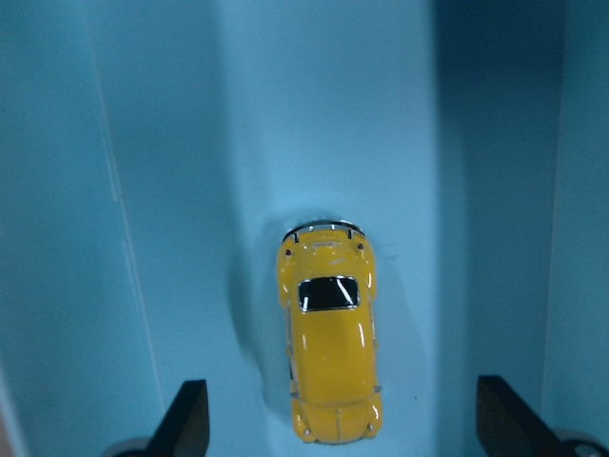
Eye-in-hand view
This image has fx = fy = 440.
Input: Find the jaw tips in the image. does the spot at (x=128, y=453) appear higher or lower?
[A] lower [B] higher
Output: [A] lower
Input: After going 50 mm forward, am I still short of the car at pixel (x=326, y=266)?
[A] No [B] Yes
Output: [A] No
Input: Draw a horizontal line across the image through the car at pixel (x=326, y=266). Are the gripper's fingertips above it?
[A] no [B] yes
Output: [A] no
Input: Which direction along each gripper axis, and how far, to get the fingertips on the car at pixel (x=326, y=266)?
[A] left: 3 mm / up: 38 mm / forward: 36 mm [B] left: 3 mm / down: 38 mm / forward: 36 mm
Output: [A] left: 3 mm / up: 38 mm / forward: 36 mm
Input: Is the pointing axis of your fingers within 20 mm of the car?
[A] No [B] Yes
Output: [A] No
